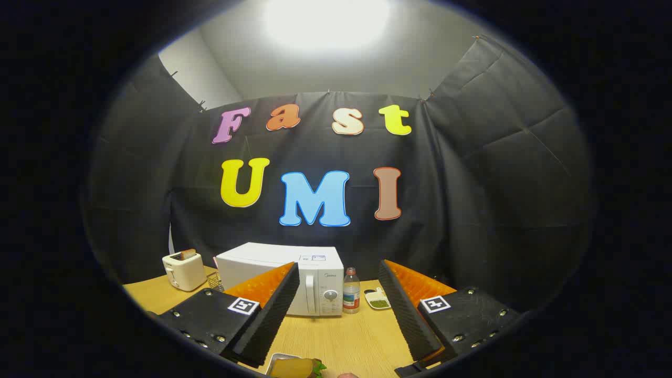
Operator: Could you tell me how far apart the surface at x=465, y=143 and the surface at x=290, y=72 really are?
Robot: 2327 mm
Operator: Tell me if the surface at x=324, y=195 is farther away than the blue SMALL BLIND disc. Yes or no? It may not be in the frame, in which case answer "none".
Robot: none
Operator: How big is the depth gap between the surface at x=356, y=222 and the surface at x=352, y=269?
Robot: 326 mm
